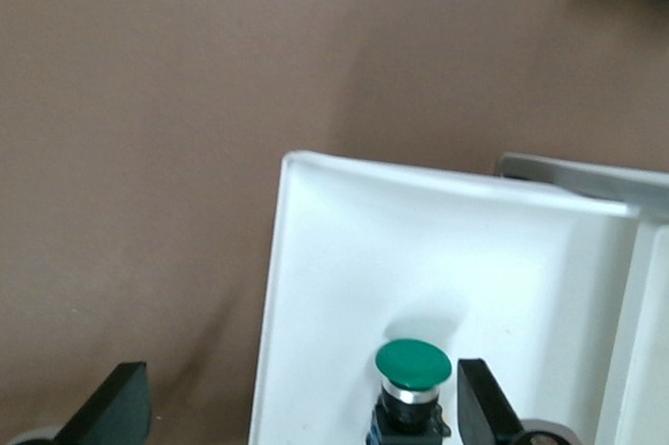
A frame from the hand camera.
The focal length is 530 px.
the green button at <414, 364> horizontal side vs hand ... right
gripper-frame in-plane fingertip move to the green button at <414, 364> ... right 5.0 cm, down 4.2 cm
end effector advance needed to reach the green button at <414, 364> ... 8.8 cm
